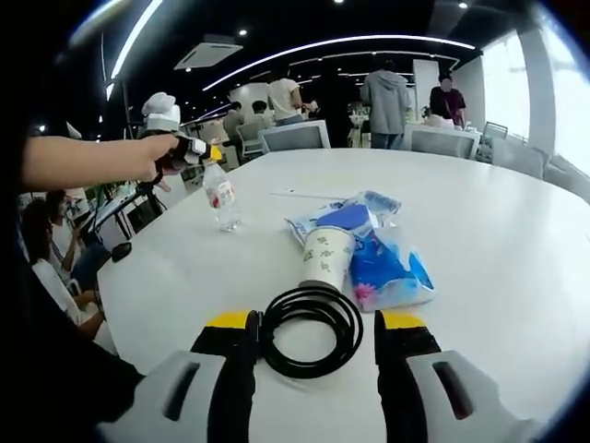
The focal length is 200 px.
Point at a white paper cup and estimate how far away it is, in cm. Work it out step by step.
Position in the image: (330, 245)
Edge pixels: (303, 254), (350, 261)
Apparent span = √((350 - 303)² + (261 - 254)²) = 48 px
Actual span ≈ 6.0 cm
Depth = focal length · actual span / apparent span = 200 · 6.0 / 48 = 25.0 cm
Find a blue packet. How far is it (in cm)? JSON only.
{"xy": [388, 271], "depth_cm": 22.5}
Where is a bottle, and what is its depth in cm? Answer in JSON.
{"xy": [216, 184], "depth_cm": 36.7}
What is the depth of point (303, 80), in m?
4.21
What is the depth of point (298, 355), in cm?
18.7
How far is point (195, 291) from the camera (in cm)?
28.5
